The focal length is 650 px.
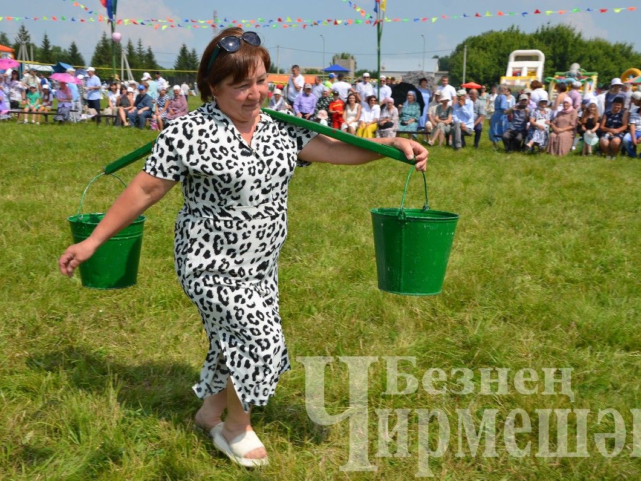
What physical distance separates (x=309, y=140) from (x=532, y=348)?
1.83m

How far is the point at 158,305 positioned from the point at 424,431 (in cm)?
202

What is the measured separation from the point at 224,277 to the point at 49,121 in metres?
19.3

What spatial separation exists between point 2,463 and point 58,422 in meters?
0.30

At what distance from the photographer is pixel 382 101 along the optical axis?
1645 cm

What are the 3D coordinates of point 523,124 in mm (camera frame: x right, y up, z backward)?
(4211, 2399, -13534)

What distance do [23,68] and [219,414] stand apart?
35.4 m

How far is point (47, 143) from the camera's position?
11544 mm

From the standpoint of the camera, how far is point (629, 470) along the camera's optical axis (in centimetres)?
253

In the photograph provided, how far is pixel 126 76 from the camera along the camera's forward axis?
2187 inches

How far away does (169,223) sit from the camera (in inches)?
238

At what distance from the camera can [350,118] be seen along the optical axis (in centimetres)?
1532

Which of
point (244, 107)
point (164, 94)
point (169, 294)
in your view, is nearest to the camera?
point (244, 107)

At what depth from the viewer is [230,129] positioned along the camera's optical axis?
2.29 metres

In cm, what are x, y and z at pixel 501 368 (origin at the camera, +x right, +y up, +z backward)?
(92, -65, -332)

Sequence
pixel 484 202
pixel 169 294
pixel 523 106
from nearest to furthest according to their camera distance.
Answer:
pixel 169 294
pixel 484 202
pixel 523 106

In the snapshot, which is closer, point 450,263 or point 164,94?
point 450,263

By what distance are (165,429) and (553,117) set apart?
12.7m

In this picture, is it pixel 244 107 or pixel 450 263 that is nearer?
pixel 244 107

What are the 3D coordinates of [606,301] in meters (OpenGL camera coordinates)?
(1.87, -0.40, -4.29)

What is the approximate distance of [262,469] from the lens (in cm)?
255

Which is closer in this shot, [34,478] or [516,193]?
[34,478]

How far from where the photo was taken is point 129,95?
1821 centimetres
